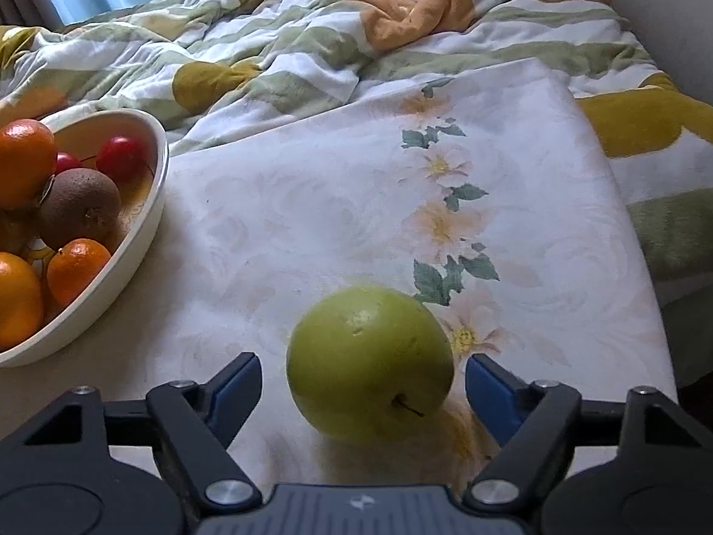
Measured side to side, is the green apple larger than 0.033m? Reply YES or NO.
YES

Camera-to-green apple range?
0.112m

